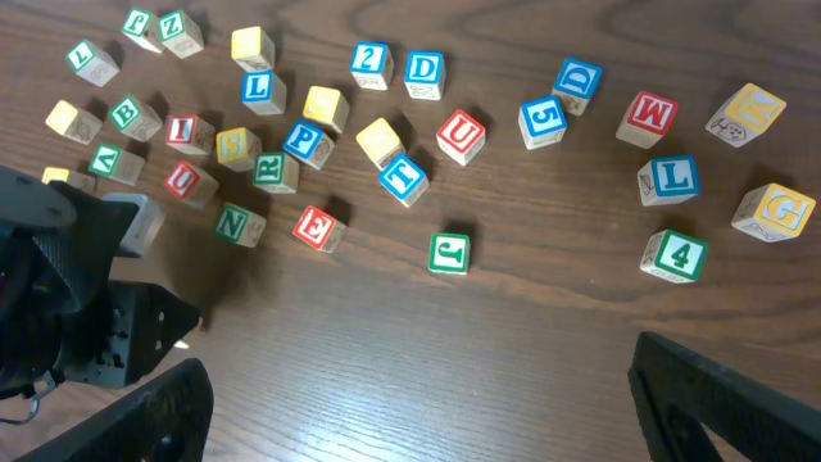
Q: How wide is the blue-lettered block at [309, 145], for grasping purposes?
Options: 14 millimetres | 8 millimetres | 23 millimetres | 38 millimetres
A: 38 millimetres
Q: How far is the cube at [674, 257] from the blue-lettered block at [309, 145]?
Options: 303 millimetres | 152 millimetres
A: 303 millimetres
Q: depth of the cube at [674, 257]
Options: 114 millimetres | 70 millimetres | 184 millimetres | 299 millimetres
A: 299 millimetres
